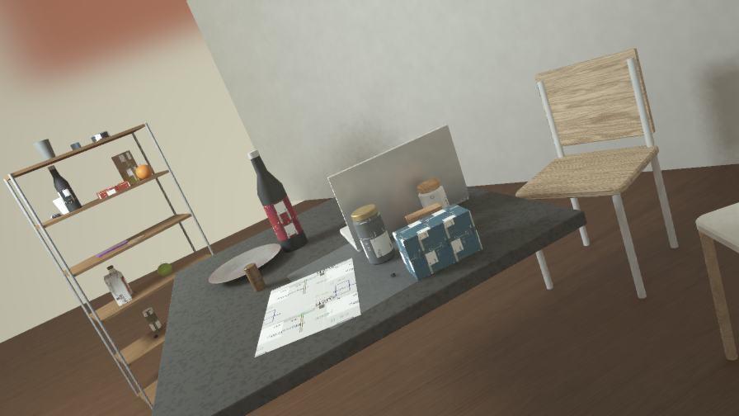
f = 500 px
Between the plate located at <242, 261> and the laptop located at <399, 181>, the one more in the foreground is the laptop.
The distance from the plate located at <242, 261> to point <366, 214> is 1.9 ft.
The bottle located at <278, 206> sits 4.6 ft from the camera.
The distance between the lens and point <303, 295> is 3.6 ft.
The z-distance from the camera to the jar located at <373, 234> is 3.5 ft.
From the lens, point <351, 245> is about 4.2 ft away.
Comparing point <194, 271> with point <366, 214>, the object at greater depth is point <194, 271>.
